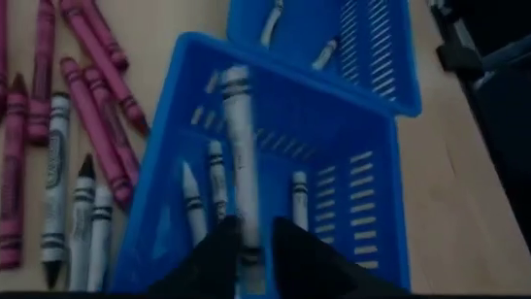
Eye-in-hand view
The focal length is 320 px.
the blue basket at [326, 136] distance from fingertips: 89mm
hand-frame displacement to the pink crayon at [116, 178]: Left: 64mm, then up: 4mm, then forward: 45mm
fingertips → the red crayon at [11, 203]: 105mm
